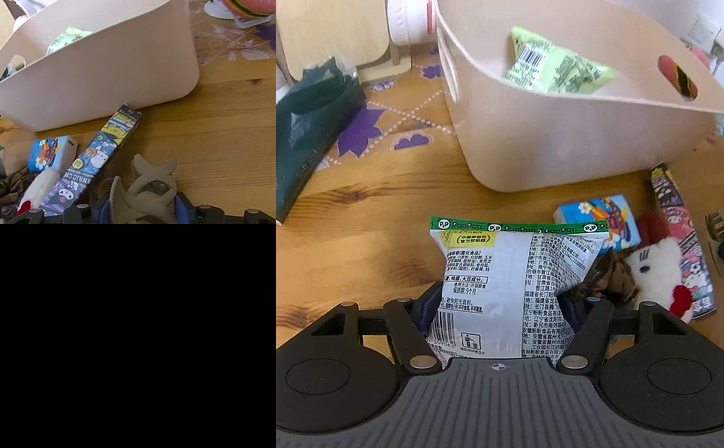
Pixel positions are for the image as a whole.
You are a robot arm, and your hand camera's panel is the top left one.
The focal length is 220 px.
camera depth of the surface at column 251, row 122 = 16.8 centimeters.
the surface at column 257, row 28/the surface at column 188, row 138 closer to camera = The surface at column 188, row 138.
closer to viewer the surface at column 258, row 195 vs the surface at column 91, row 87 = The surface at column 258, row 195.
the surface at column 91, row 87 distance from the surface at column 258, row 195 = 16.4 centimeters.
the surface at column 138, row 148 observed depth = 20.2 centimeters.
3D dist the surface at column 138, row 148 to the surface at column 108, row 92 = 5.9 centimeters.
